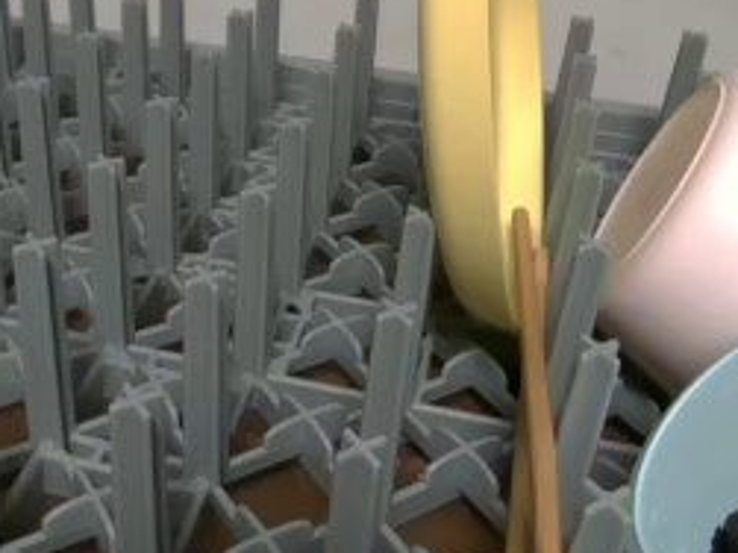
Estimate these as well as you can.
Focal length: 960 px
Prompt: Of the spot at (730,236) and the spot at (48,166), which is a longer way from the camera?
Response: The spot at (48,166) is the more distant one.

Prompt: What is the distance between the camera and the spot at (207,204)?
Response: 45.2 cm, roughly.

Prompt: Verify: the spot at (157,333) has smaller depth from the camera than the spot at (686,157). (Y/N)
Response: N

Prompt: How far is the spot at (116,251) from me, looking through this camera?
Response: I'd say 33.7 cm.

